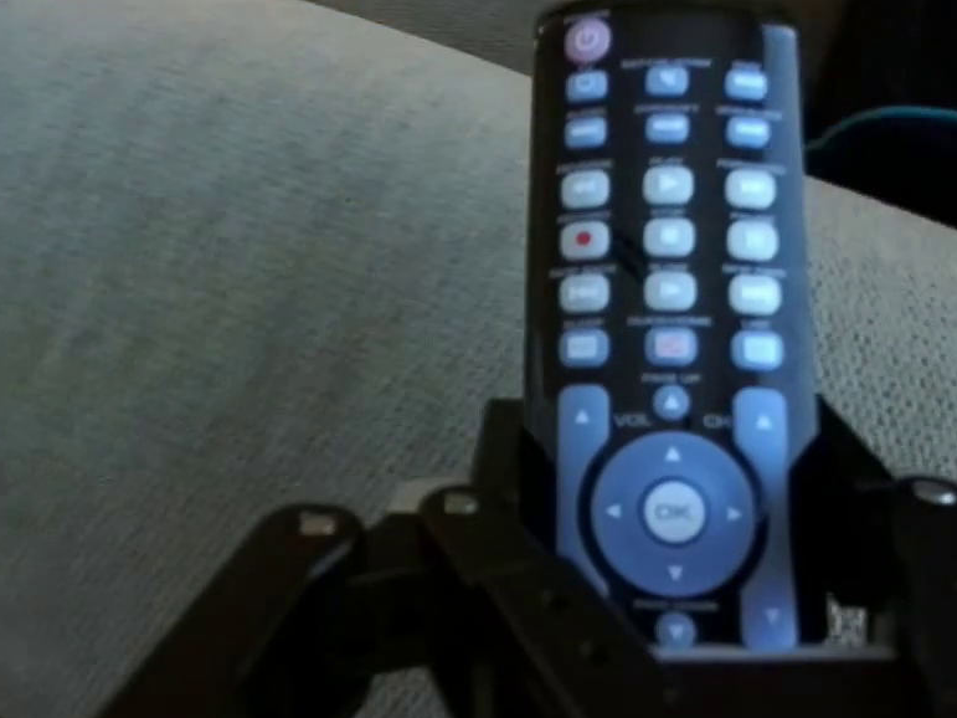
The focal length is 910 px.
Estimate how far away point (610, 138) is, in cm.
15.3
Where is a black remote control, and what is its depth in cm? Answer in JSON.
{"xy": [668, 355], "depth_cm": 14.5}
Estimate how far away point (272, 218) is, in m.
0.25
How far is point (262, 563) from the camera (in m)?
0.11
